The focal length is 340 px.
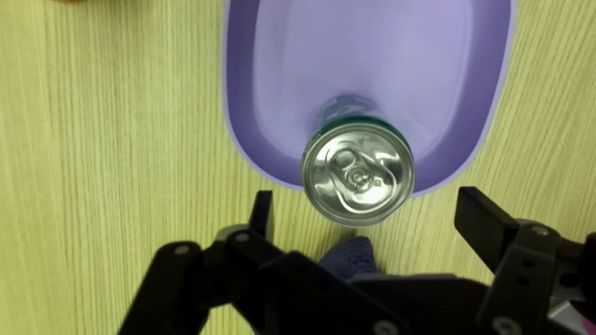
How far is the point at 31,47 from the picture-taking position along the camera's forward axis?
0.858 ft

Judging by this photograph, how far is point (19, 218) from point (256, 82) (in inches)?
9.88

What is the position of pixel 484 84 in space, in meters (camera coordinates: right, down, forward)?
(0.126, -0.054, 0.234)

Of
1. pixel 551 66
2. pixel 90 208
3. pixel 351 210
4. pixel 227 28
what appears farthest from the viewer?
pixel 90 208

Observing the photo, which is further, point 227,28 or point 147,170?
point 147,170

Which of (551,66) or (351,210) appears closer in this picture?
(351,210)

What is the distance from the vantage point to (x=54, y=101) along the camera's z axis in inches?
10.75

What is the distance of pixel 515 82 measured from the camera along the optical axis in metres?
0.251

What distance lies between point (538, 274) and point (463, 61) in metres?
0.200

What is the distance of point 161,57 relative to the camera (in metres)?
0.259

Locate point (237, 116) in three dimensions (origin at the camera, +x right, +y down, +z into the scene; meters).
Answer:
(-0.046, -0.034, 0.246)

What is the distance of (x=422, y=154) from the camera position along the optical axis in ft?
0.876

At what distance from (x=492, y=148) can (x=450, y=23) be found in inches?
4.00

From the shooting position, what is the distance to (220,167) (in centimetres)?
28.2

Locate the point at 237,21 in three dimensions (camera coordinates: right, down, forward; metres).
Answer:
(-0.042, -0.095, 0.228)

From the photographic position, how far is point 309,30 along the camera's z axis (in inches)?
9.67

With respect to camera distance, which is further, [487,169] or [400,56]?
[487,169]

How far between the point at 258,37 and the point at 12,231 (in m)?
0.285

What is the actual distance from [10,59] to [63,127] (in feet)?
0.204

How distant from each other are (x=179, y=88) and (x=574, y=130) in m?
0.305

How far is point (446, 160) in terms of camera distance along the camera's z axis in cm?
25.2

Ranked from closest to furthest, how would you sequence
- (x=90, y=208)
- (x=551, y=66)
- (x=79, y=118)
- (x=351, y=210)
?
(x=351, y=210) < (x=551, y=66) < (x=79, y=118) < (x=90, y=208)

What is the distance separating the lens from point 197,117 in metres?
0.271
